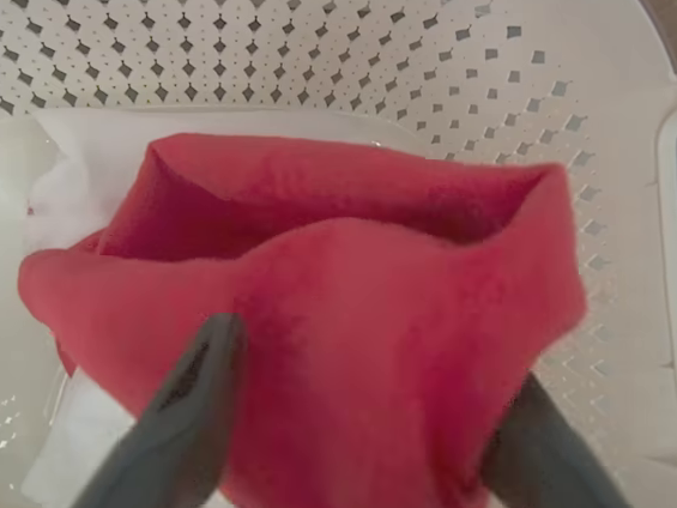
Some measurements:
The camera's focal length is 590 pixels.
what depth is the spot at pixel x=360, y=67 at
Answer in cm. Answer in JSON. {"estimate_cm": 25.4}
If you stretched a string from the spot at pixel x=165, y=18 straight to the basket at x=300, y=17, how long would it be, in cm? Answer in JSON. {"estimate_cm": 5.2}
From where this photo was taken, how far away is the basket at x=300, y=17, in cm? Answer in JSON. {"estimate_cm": 22.5}
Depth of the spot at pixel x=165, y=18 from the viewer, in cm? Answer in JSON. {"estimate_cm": 22.9}
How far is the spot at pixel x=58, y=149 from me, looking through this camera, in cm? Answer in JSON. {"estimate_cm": 25.9}
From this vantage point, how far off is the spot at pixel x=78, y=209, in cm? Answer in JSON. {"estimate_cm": 25.7}
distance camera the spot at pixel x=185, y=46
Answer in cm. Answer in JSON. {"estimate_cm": 24.6}
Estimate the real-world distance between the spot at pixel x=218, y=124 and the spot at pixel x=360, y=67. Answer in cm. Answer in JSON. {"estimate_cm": 6.9}
